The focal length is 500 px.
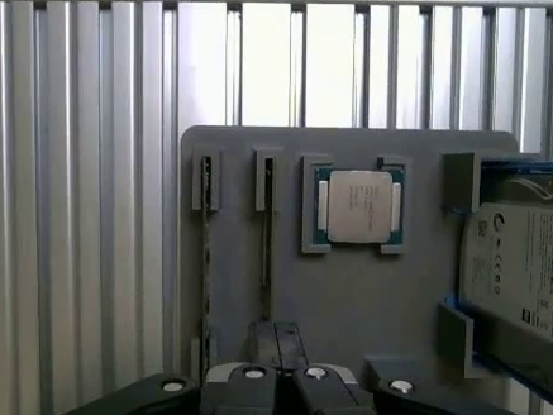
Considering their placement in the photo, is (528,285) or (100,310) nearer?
(528,285)

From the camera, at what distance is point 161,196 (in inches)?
12.10

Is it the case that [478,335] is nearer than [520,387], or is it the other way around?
[478,335]

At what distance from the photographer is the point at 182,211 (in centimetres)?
30.7

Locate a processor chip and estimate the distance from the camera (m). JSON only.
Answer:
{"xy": [361, 206], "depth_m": 0.297}

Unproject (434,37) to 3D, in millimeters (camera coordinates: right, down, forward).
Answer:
(99, -107, 318)

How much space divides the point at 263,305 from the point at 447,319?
110 millimetres

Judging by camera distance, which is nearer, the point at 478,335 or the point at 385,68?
the point at 478,335

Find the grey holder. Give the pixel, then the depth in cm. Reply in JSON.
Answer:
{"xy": [338, 310], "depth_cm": 31.4}

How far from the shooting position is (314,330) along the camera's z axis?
1.028 feet

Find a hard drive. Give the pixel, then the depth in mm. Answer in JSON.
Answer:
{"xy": [546, 271], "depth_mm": 236}

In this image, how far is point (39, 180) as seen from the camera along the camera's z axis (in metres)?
0.300

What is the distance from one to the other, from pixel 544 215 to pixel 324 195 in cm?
11.2

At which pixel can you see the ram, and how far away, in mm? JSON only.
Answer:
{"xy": [205, 268], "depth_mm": 304}

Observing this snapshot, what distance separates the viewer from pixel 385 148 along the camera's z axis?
1.023ft

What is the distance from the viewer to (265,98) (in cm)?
31.0

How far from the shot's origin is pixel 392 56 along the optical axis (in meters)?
0.318

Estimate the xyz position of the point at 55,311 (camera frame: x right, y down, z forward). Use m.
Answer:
(-0.140, 0.066, 0.304)

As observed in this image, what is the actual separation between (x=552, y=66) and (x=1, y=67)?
34.9 cm

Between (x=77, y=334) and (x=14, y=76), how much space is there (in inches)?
6.55

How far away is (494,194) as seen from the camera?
0.915ft
